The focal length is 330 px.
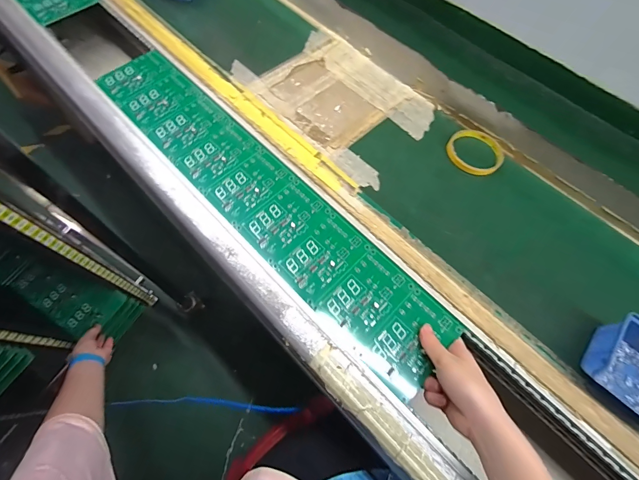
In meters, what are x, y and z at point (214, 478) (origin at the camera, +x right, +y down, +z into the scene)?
(-0.301, 0.678, 0.936)

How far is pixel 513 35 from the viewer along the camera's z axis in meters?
1.72

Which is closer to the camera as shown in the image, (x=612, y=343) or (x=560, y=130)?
(x=612, y=343)

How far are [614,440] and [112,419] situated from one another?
1221 mm

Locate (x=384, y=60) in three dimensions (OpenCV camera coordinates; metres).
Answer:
(0.117, -0.328, 0.605)

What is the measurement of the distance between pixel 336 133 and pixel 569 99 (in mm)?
1658

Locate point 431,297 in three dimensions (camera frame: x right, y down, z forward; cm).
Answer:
(14.6, 7.5, 44.8)

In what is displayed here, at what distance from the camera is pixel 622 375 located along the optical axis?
414 mm

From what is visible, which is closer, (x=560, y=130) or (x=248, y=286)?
(x=248, y=286)

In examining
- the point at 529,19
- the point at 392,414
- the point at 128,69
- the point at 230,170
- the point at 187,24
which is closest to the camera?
the point at 392,414

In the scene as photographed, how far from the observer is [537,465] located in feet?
1.00

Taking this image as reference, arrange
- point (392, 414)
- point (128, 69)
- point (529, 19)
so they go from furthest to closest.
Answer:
point (529, 19), point (128, 69), point (392, 414)

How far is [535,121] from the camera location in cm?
174.9

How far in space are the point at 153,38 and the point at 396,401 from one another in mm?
717

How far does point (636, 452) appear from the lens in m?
0.39

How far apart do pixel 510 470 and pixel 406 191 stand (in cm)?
34.3

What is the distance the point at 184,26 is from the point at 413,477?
0.79 meters

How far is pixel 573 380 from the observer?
0.41 m

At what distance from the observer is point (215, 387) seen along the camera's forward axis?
1.06 m

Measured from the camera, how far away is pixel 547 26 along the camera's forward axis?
1.60m

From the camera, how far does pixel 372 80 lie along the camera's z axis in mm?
597

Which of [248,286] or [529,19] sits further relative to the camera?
[529,19]

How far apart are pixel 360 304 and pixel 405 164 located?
0.24 meters
